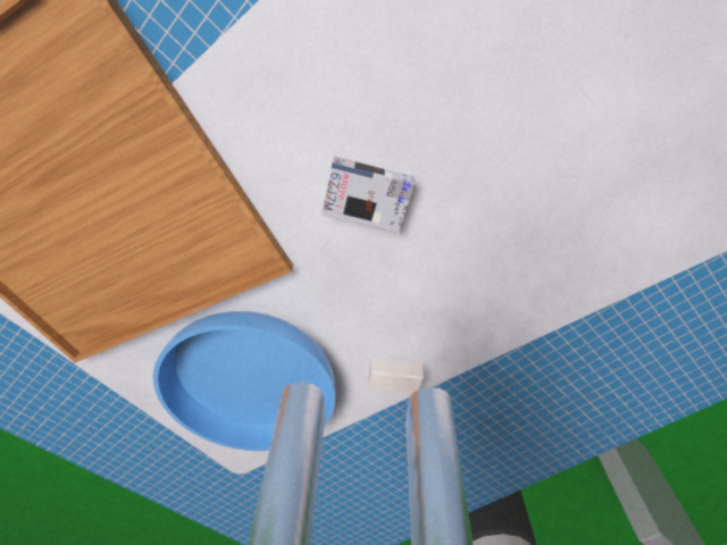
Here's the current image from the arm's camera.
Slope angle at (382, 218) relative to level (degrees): 0°
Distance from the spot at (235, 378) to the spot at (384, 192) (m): 0.219 meters
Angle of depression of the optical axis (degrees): 57°
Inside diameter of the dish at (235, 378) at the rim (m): 0.141 meters
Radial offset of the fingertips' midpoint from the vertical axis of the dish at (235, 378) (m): 0.201 meters
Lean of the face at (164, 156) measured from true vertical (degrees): 90°
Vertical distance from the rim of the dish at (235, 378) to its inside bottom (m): 0.023 meters
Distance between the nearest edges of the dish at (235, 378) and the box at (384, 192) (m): 0.099 meters
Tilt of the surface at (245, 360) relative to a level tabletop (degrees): 0°
